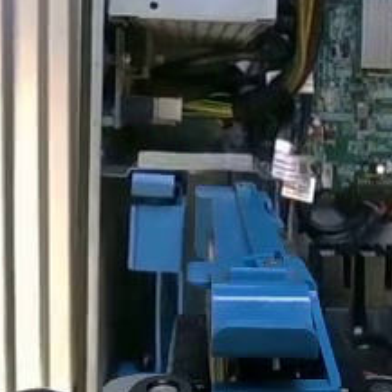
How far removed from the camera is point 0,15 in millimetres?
424

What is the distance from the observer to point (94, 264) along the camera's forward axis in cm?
26.9

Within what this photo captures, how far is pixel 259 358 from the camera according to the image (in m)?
0.125

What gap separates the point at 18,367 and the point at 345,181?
0.233 metres

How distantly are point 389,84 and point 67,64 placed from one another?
0.192 m

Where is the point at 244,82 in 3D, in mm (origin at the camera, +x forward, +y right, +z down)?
(387, 27, -63)

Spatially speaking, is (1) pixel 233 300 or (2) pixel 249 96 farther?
(2) pixel 249 96

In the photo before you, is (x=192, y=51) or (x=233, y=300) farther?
(x=192, y=51)

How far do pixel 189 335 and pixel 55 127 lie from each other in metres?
0.310

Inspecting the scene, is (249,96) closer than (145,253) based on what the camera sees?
No

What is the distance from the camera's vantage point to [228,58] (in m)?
0.325

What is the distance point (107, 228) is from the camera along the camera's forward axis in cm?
30.4

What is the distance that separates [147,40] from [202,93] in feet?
0.171

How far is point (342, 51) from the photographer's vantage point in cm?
40.6

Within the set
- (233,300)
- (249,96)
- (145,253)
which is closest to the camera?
(233,300)

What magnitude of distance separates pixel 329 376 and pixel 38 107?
0.344m

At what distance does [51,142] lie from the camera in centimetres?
43.5

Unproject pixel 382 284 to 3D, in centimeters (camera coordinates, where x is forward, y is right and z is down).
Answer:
(35.1, 9.1, 4.2)

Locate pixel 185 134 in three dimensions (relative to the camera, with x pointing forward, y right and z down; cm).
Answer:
(34.4, -0.5, -3.0)

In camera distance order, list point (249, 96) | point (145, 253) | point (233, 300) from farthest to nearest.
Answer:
point (249, 96) > point (145, 253) > point (233, 300)

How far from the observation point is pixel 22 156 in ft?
1.434

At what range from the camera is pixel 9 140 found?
436mm

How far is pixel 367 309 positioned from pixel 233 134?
108mm
